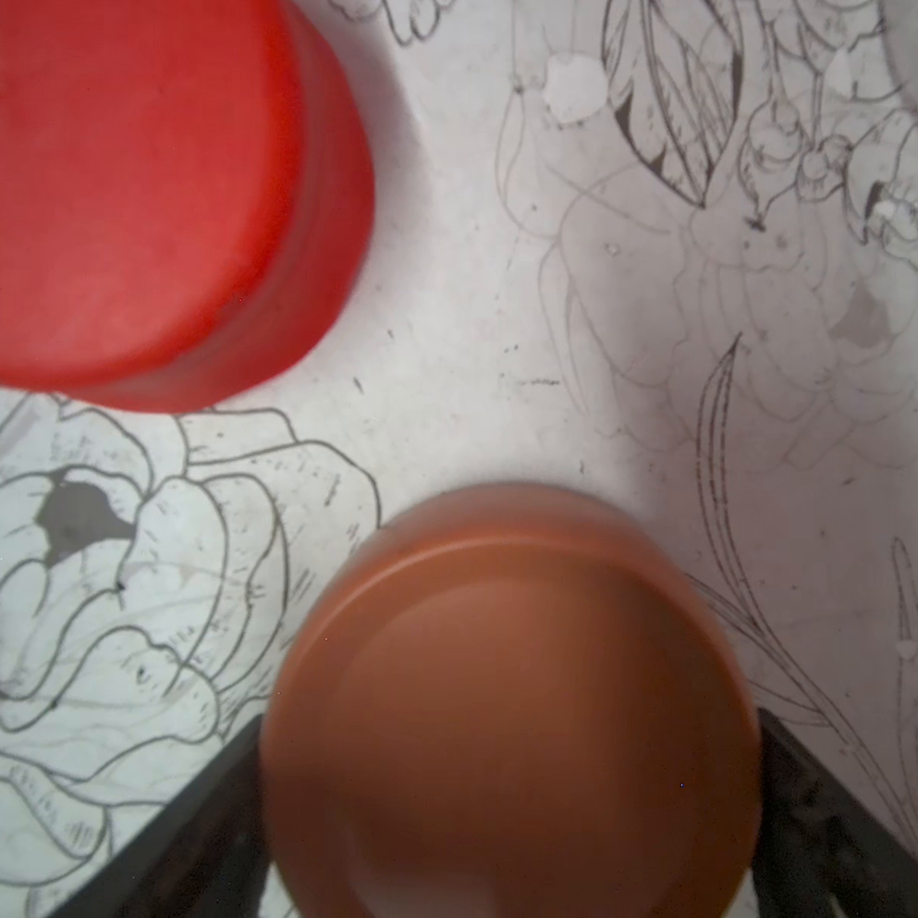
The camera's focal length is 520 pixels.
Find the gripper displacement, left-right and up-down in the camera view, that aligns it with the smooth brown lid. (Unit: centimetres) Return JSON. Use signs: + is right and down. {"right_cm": 0.1, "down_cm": -1.5}
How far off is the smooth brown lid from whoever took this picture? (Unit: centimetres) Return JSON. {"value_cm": 8.4}
